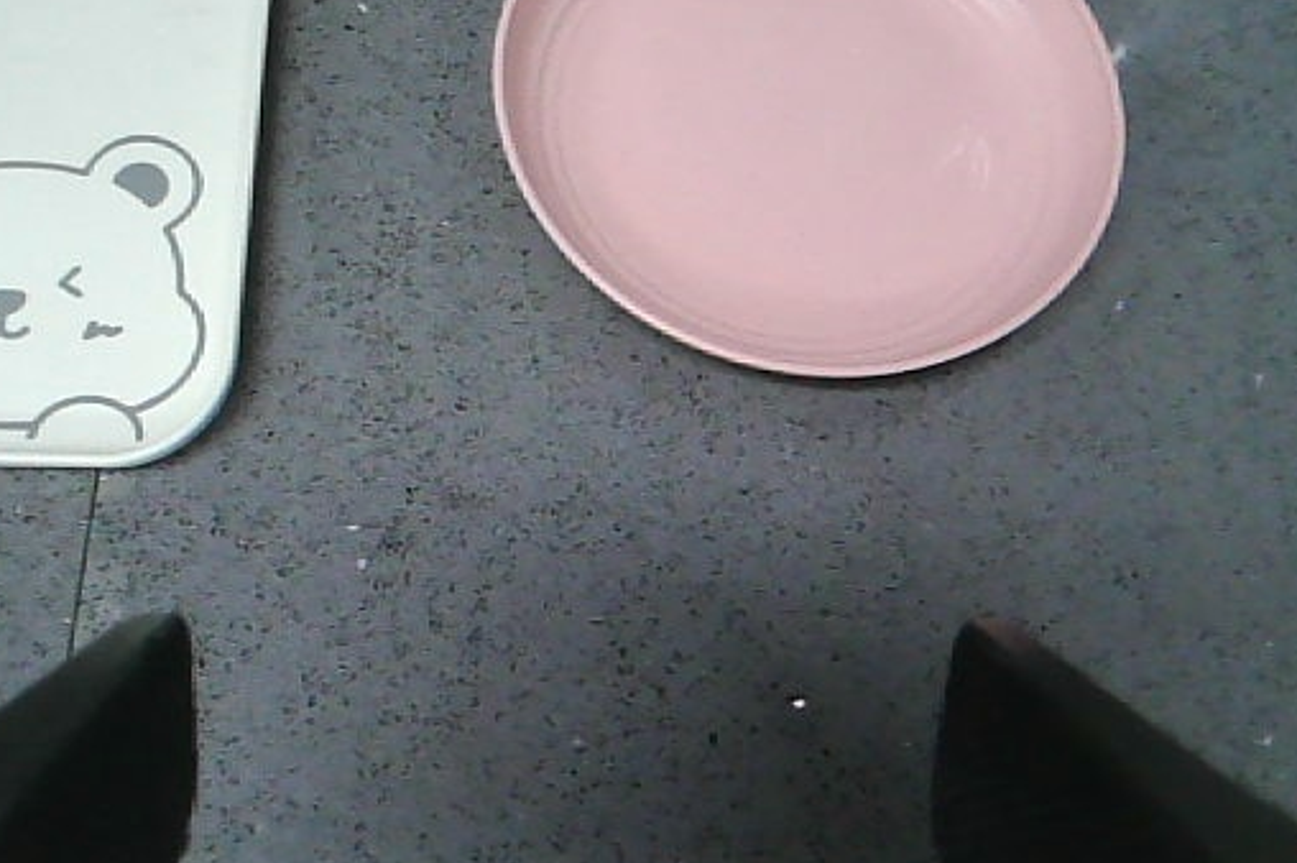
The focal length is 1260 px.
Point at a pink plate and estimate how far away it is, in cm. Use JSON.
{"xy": [810, 105], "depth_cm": 42.5}
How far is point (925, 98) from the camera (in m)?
0.426
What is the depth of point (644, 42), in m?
0.427
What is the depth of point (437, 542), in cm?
36.8
